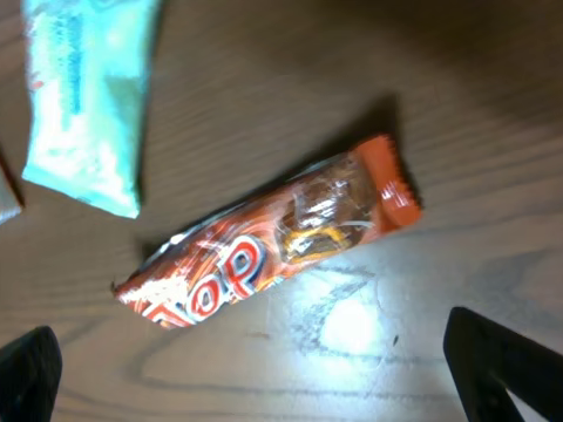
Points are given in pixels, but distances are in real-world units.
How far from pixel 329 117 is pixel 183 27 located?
3.47 inches

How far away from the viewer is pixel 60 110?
0.19m

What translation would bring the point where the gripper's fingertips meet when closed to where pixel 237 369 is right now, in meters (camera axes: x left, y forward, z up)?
(0.018, 0.144, -0.066)

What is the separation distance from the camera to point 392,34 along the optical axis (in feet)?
0.55

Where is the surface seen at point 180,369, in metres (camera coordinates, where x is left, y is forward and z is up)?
(0.069, 0.253, -0.108)

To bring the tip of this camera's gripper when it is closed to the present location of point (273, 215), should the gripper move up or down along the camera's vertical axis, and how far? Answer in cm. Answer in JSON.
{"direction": "up", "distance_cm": 3.2}

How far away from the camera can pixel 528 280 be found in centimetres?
18.0

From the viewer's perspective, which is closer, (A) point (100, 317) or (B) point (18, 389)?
(B) point (18, 389)

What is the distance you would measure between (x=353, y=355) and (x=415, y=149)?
0.12 metres

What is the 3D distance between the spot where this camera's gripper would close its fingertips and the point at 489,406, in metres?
0.06

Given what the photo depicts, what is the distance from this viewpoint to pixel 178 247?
0.692 ft

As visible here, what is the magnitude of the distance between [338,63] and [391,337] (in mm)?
139

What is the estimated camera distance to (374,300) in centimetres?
20.3

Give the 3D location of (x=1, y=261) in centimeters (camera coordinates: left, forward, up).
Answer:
(22.1, 27.7, -4.0)

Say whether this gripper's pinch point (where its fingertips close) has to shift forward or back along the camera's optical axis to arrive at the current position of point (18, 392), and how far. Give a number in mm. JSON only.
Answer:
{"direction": "back", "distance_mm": 21}

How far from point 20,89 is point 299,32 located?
0.18 m

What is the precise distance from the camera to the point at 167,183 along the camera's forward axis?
0.22 m

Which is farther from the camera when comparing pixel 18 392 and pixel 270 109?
pixel 270 109

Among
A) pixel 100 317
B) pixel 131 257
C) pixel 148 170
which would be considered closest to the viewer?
pixel 148 170

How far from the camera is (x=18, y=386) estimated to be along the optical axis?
74 mm

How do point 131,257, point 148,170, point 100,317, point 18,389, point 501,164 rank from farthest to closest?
point 100,317 → point 131,257 → point 148,170 → point 501,164 → point 18,389

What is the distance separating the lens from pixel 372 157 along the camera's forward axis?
0.17m

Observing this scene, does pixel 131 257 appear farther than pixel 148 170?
Yes

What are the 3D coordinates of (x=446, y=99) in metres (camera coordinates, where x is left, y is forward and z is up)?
(-0.070, 0.169, 0.048)

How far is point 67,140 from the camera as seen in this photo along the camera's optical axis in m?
0.20

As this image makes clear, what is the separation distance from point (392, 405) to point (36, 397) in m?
0.19

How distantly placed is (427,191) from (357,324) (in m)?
0.08
